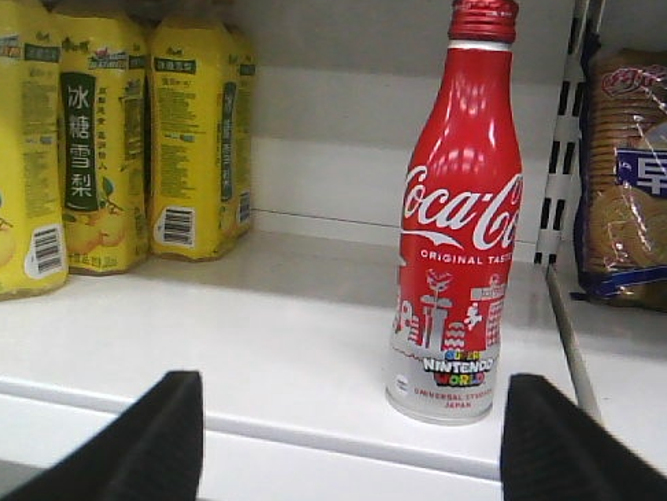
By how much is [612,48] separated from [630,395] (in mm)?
285

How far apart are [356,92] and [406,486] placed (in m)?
0.392

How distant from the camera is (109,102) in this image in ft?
1.488

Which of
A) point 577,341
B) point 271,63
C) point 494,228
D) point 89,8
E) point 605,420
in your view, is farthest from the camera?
point 271,63

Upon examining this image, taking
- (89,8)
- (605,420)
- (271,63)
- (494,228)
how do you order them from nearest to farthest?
(494,228) < (605,420) < (89,8) < (271,63)

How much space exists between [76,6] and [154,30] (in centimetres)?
8.8

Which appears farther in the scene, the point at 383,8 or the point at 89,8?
the point at 383,8

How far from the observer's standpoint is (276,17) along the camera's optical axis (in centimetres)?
58.7

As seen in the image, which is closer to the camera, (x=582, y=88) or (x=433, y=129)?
(x=433, y=129)

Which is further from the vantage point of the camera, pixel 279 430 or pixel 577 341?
pixel 577 341

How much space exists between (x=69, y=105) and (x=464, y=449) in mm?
338

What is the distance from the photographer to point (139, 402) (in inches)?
3.90

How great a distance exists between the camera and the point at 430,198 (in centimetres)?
28.3

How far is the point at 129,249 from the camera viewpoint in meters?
0.488

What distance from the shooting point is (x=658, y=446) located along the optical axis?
0.962ft

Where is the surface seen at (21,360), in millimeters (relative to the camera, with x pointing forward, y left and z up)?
(346, 156, -55)

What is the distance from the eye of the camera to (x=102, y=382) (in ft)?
1.073

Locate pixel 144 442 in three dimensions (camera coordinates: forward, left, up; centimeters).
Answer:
(9.0, 2.5, -2.5)

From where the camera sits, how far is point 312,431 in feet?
0.958

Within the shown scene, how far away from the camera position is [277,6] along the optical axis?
58.4 cm

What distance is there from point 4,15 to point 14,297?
16.4cm

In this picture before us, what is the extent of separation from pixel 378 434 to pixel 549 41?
15.16 inches

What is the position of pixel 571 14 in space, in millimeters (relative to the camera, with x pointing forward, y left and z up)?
(532, -189, 188)
